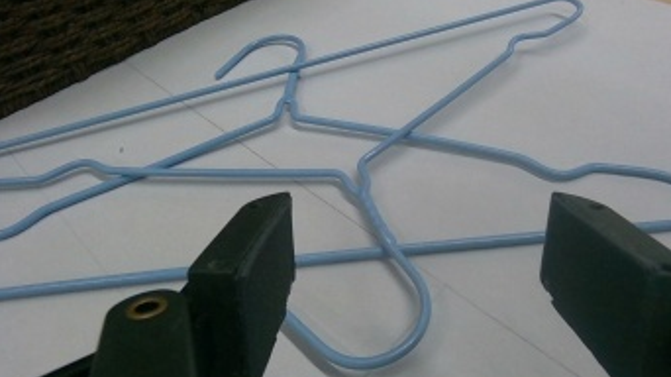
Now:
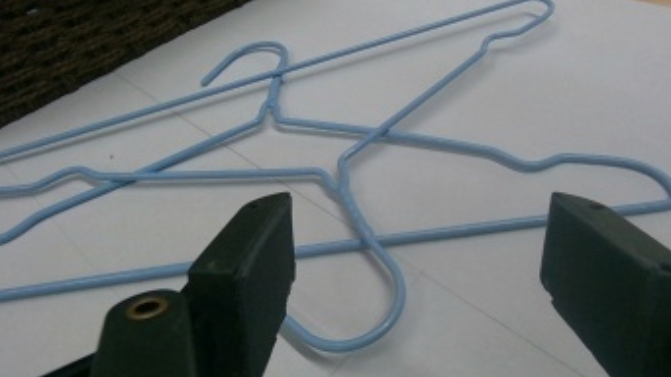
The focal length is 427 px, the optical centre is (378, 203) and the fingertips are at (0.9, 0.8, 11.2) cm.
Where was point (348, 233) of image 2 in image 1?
[368, 241]
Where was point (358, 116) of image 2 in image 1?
[378, 116]
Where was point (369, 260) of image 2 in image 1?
[391, 270]
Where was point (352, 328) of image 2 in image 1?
[373, 344]
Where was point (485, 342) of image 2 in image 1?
[514, 363]
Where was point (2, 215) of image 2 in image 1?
[8, 207]
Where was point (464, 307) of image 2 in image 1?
[491, 324]
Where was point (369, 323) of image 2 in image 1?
[391, 338]
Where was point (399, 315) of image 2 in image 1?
[424, 330]
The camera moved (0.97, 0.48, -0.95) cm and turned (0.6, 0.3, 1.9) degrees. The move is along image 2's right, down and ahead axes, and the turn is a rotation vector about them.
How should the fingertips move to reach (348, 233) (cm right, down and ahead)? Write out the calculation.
Same point in image 1: (368, 241)
Lens distortion: small
Corrected for the turn = (368, 241) rotated by (-0.6, -0.3, -1.9) degrees = (367, 246)
Disparity in x = 367 - 348 = 19 px
Pixels from centre = 367 - 378 = -11 px
Depth = (focal length * move right - pixels from centre * move ahead) / disparity = (427 * 0.97 - (-11) * (-0.95)) / 19 = (414.19 - 10.45) / 19 = 403.74 / 19 = 21.2 cm
Right of the camera = (x - centre x) * depth / focal length = (348 - 378) * 21.2 / 427 = -1.5 cm
Down from the camera = (y - centre y) * depth / focal length = (233 - 203) * 21.2 / 427 = 1.5 cm
Offset = (right, down, depth) - fingertips = (-1.5, 1.5, 21.2) - (0.9, 0.8, 11.2) = (-2.4, 0.7, 10.0) cm
If I closed now, would that point be between the fingertips? no
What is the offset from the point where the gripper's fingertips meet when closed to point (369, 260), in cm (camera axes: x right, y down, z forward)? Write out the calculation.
Same point in image 1: (391, 270)
Lens distortion: small
Corrected for the turn = (391, 270) rotated by (-0.6, -0.3, -1.9) degrees = (391, 274)
Disparity in x = 391 - 369 = 22 px
Pixels from centre = 391 - 378 = 13 px
Depth = (focal length * move right - pixels from centre * move ahead) / disparity = (427 * 0.97 - 13 * (-0.95)) / 22 = (414.19 - (-12.35)) / 22 = 426.54 / 22 = 19.4 cm
Right of the camera = (x - centre x) * depth / focal length = (369 - 378) * 19.4 / 427 = -0.4 cm
Down from the camera = (y - centre y) * depth / focal length = (260 - 203) * 19.4 / 427 = 2.6 cm
Offset = (right, down, depth) - fingertips = (-0.4, 2.6, 19.4) - (0.9, 0.8, 11.2) = (-1.3, 1.8, 8.2) cm
If I closed now, would that point be between the fingertips? no
